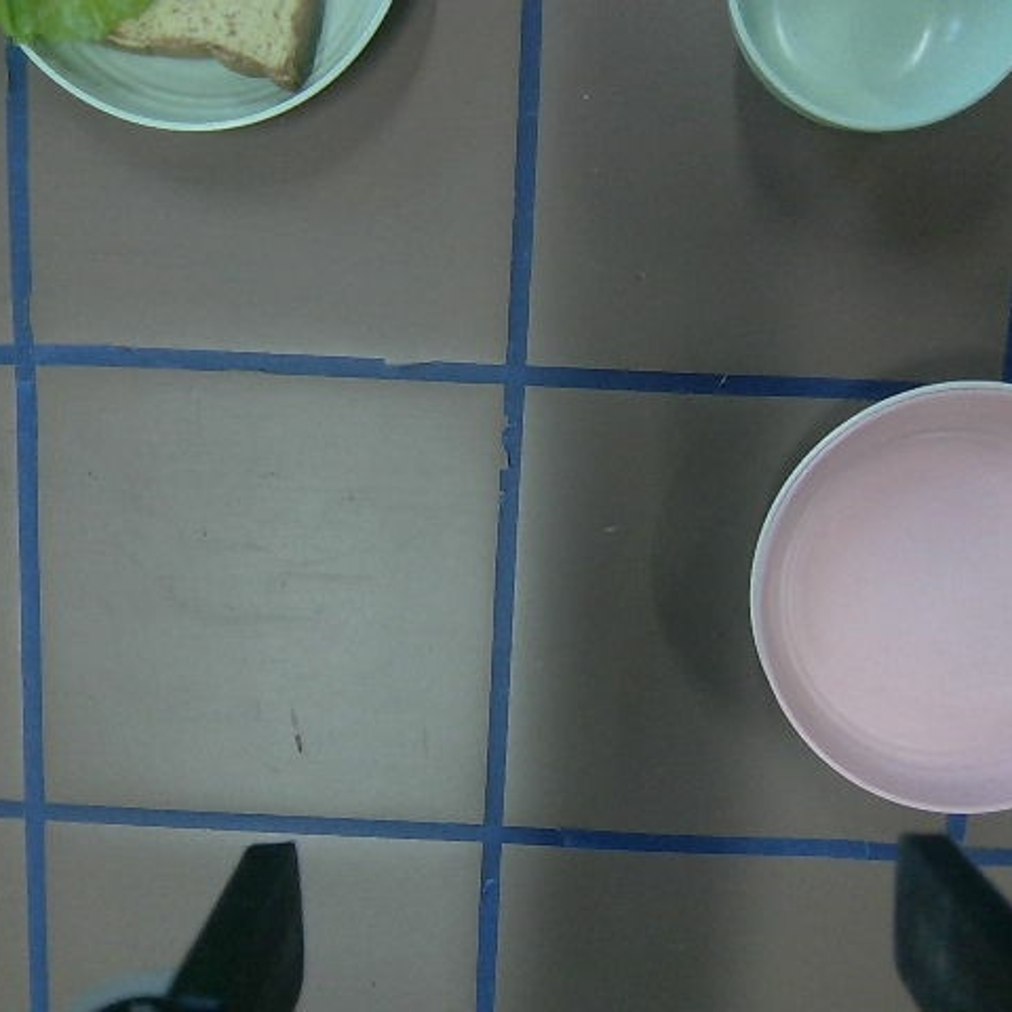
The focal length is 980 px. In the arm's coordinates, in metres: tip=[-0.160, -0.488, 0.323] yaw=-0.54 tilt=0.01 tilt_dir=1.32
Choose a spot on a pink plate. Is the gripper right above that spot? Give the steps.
Pink plate: pixel (943, 652)
Spot straight below the gripper: (548, 556)
Error right in the image ~ 0.197 m
Error up in the image ~ -0.051 m
Image right, in the arm's axes = (cos(yaw), sin(yaw)) = (cos(-0.54), sin(-0.54)) = (0.858, -0.514)
Image up, in the arm's axes = (-sin(yaw), cos(yaw)) = (0.514, 0.858)
Move = error right * image right + error up * image up = 0.197 * (0.858, -0.514) + (-0.051) * (0.514, 0.858) = (0.143, -0.145) m
Goal = tip + move = (-0.160, -0.488) + (0.143, -0.145) = (-0.017, -0.633) m
Distance to move = sqrt(0.143**2 + (-0.145)**2) = 0.204 m
Lined up (within 0.02 m)? 0.204 >= 0.02, so no
